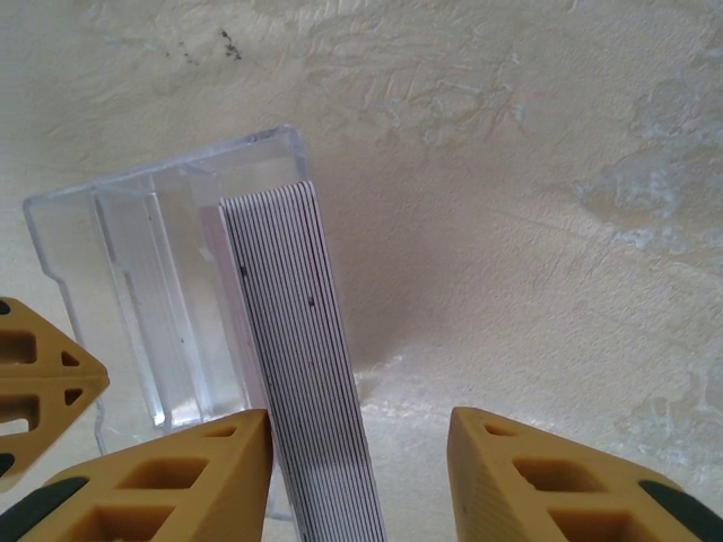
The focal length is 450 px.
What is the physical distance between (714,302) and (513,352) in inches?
2.54

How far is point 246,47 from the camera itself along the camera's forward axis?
15.7 centimetres

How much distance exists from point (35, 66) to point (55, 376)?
0.422 ft

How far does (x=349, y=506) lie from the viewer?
95 mm

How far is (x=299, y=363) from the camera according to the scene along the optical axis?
0.291 feet

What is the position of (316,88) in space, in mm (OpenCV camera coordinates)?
(-15, -63, 155)

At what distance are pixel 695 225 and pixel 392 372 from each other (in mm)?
112

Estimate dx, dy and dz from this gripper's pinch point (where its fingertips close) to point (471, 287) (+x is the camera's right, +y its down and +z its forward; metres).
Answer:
(0.039, -0.027, 0.064)

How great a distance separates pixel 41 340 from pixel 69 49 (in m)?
0.116

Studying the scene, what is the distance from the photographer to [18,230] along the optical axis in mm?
195

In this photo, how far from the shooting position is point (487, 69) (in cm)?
14.2

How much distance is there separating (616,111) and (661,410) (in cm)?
10.2

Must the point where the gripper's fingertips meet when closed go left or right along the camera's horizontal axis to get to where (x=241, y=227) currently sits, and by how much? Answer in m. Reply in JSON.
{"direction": "left", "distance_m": 0.023}

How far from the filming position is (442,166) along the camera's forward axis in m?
0.151

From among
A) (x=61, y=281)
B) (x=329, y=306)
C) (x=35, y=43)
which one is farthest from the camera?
(x=61, y=281)

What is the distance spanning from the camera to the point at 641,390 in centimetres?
15.3

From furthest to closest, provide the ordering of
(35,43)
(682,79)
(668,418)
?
(35,43)
(668,418)
(682,79)

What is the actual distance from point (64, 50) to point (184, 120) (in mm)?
57

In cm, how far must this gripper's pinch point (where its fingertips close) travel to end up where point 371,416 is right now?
8.7

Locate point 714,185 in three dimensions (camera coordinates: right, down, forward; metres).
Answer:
(0.109, -0.025, 0.135)

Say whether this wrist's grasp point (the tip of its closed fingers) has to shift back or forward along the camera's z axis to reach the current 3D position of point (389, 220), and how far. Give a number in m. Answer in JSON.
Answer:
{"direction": "forward", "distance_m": 0.065}

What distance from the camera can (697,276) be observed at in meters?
0.142

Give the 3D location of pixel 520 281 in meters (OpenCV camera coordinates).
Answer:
(0.056, 0.005, 0.154)

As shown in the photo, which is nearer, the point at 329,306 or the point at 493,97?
the point at 329,306

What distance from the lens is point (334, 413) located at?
9.0 centimetres

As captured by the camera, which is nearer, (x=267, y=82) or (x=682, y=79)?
(x=682, y=79)

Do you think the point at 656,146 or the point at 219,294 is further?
the point at 219,294
